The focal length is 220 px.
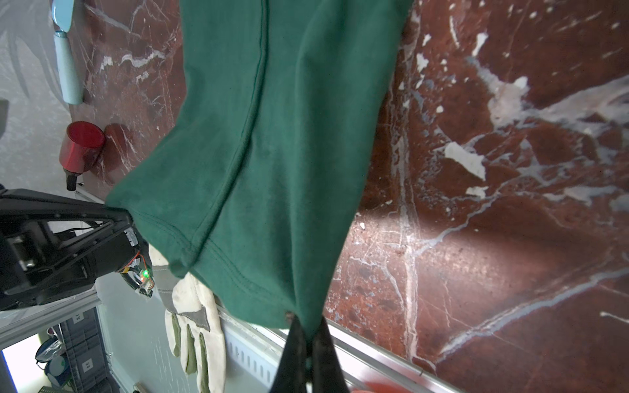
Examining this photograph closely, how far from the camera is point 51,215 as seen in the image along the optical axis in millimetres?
174

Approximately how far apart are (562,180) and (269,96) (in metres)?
0.189

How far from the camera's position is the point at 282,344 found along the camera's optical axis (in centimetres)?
24.9

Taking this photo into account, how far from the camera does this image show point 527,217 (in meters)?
0.124

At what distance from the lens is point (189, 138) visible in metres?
0.215

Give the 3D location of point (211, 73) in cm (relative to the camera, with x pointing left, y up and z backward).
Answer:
(9.3, 11.4, -21.7)

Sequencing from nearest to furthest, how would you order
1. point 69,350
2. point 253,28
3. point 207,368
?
point 253,28 < point 207,368 < point 69,350

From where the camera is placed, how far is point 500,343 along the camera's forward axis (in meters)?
0.141

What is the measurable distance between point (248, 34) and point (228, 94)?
0.050 metres

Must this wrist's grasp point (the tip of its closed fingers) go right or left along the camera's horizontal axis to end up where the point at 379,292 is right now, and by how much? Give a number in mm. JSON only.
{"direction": "right", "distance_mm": 60}

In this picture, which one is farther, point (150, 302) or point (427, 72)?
point (150, 302)

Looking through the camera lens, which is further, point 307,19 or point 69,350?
point 69,350

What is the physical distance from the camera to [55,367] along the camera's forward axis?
1.517m

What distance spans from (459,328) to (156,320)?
0.496 metres

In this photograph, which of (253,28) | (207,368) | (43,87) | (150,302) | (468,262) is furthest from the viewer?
(43,87)

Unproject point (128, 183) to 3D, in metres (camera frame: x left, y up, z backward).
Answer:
(0.159, 0.011, -0.199)

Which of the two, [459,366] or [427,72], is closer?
[427,72]

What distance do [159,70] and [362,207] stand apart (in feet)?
0.970

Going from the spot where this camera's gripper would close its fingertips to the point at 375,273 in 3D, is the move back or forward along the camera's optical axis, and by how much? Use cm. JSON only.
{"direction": "forward", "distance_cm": 8.2}

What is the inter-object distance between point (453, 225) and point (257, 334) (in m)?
0.240

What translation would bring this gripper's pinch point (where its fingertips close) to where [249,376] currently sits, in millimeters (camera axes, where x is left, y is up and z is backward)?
(72, -166, -192)

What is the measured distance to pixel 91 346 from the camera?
1.611 metres

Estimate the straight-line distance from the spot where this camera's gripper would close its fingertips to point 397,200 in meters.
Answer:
0.104

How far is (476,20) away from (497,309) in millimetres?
160

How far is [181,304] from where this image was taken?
0.313 m

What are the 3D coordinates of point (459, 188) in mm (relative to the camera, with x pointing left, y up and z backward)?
(-95, 5, -137)

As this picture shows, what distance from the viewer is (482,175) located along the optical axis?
131 mm
